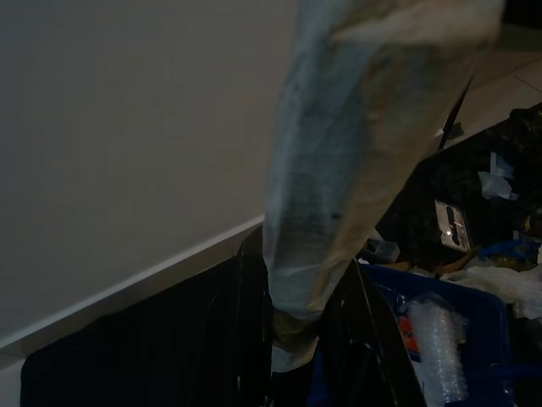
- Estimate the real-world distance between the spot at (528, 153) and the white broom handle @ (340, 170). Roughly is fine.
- About 875 millimeters
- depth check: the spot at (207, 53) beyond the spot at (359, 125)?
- Yes
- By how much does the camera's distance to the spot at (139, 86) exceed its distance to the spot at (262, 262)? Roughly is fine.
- About 326 millimeters
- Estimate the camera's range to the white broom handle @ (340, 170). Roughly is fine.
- About 58 millimeters
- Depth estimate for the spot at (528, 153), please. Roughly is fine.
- About 731 millimeters
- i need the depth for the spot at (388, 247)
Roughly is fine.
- About 730 millimeters
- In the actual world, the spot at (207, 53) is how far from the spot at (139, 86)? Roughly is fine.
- About 89 millimeters
